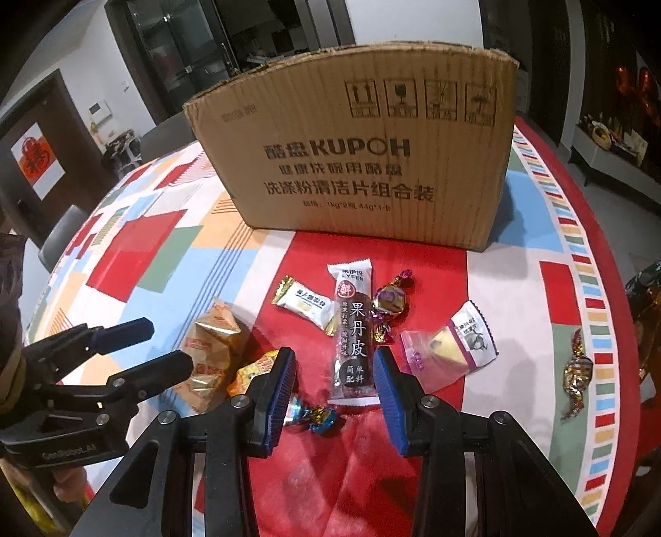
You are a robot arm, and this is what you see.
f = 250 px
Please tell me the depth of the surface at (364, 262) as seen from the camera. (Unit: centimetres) 19.6 centimetres
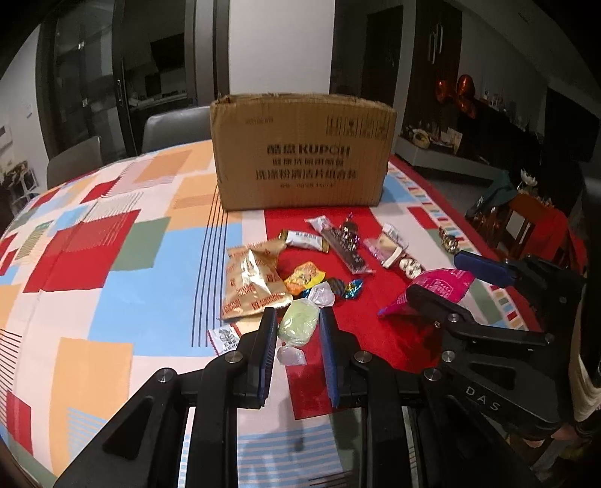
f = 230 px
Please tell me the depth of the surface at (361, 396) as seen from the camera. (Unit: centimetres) 6.3 centimetres
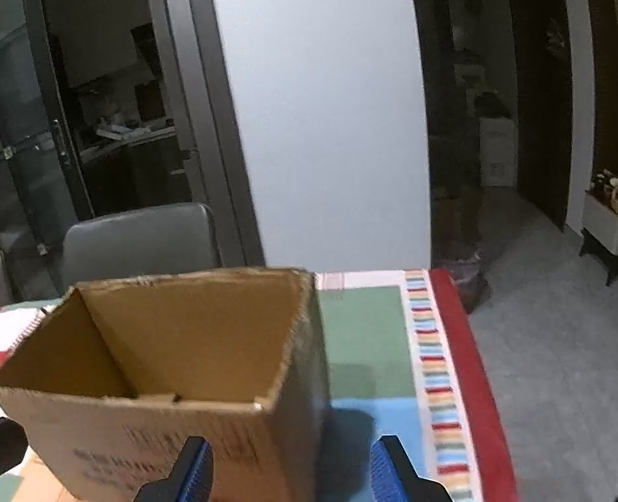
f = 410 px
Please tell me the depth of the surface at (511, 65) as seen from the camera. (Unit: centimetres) 288.1 centimetres
